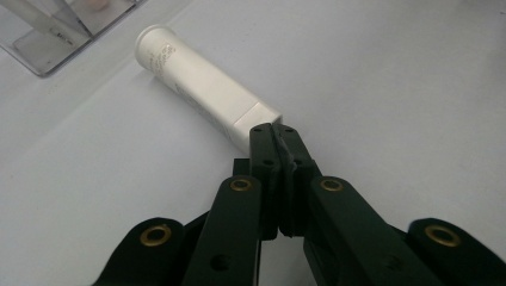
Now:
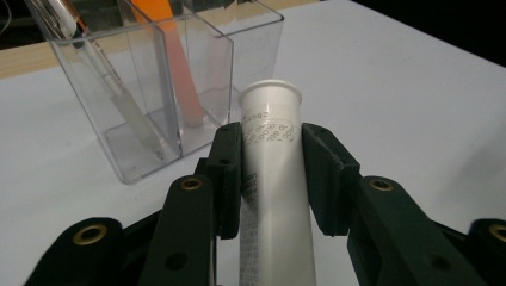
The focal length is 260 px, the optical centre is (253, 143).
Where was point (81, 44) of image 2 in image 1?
out of view
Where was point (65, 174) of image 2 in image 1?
out of view
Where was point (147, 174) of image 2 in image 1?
[63, 64]
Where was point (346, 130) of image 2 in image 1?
out of view
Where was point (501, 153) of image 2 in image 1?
out of view
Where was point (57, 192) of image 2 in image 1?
out of view
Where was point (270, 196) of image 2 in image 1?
out of view
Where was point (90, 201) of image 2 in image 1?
[14, 102]
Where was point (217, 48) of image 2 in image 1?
out of view
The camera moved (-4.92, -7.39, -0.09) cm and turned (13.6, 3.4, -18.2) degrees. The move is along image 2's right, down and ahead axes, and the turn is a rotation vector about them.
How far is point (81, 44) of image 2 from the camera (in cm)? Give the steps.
Same point in image 1: out of view, so can't triangulate
Depth by eye ≈ 10.3 cm
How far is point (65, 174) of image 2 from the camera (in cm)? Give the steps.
Same point in image 1: out of view, so can't triangulate
Depth by eye ≈ 17.7 cm
